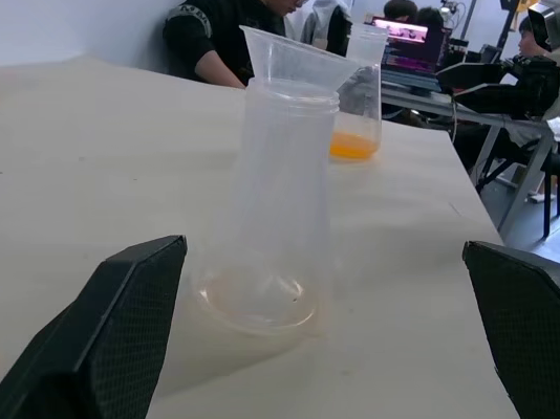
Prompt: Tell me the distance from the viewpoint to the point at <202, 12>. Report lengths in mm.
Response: 1070 mm

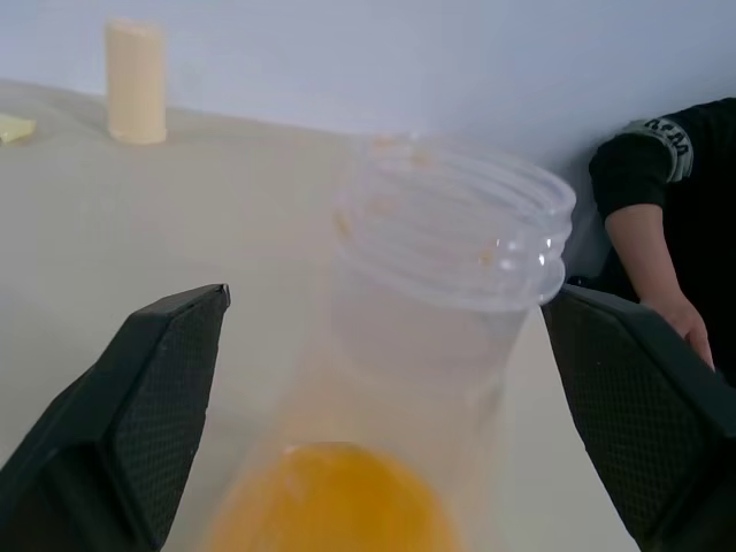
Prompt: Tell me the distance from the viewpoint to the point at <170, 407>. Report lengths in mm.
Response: 70 mm

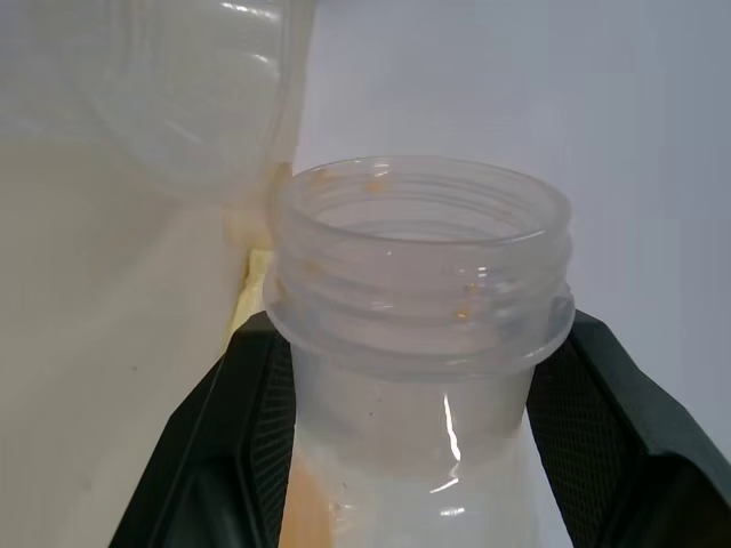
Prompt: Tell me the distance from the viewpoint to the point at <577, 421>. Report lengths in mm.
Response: 70 mm

